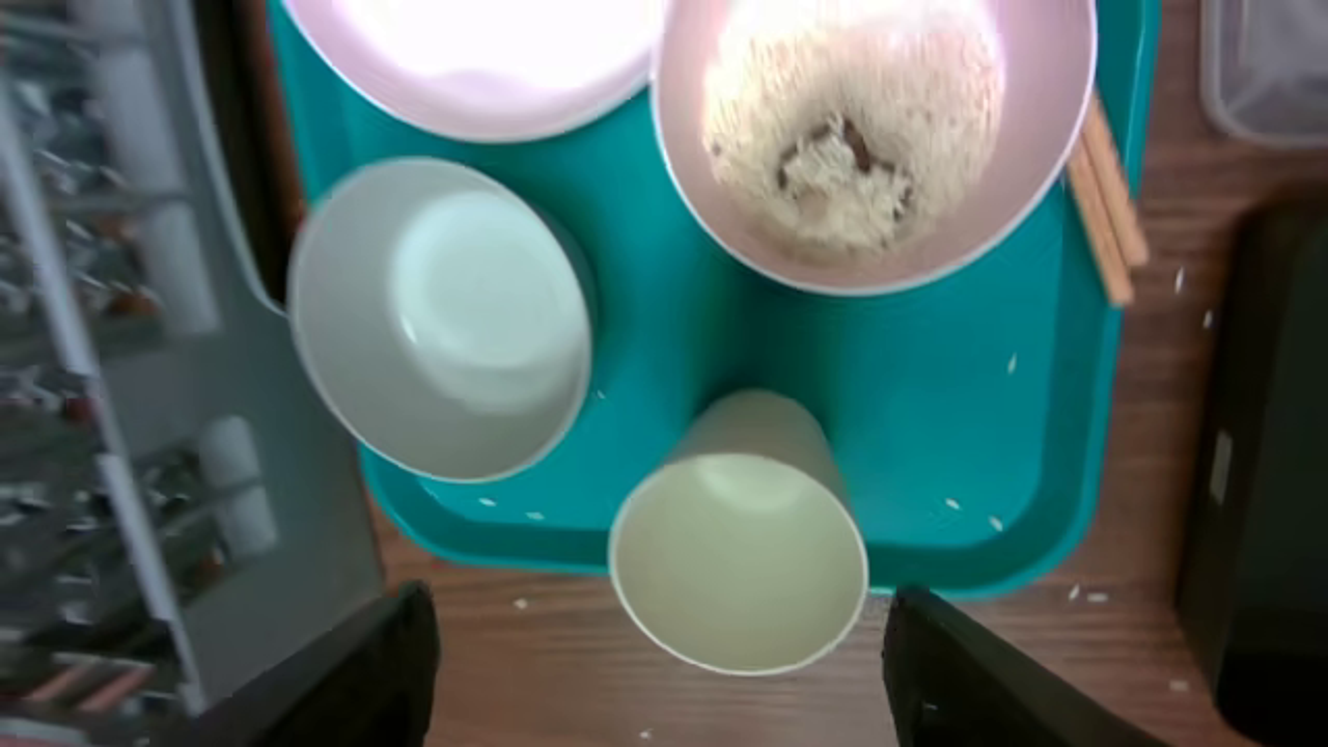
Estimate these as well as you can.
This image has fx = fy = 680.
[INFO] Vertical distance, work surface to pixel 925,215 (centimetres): 2.2
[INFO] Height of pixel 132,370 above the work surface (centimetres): 8.3
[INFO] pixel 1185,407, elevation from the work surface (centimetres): 0.0
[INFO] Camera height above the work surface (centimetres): 25.6
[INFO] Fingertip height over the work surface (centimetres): 18.0
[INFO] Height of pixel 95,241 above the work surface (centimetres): 7.7
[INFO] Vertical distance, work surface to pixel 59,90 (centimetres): 7.2
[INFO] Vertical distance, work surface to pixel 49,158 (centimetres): 8.4
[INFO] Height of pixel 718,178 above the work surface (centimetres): 2.4
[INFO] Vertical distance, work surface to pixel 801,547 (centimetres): 6.9
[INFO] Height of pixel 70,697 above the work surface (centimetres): 8.3
